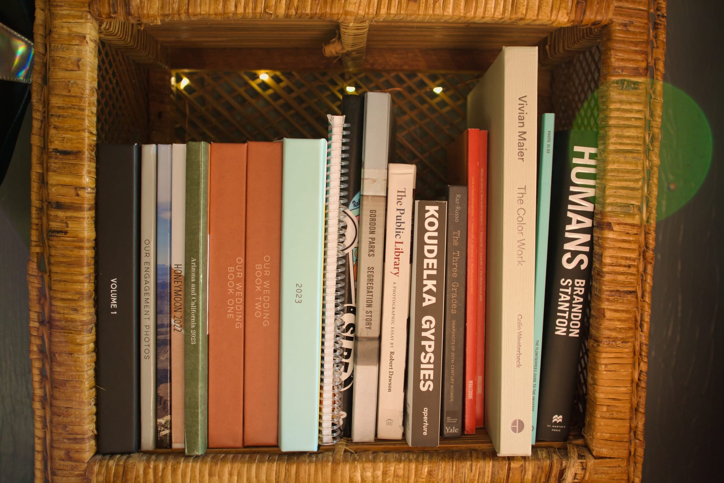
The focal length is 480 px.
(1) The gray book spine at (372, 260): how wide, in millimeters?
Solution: 18 mm.
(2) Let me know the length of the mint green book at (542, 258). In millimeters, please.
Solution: 257 mm.
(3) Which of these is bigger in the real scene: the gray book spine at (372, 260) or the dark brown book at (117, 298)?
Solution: The gray book spine.
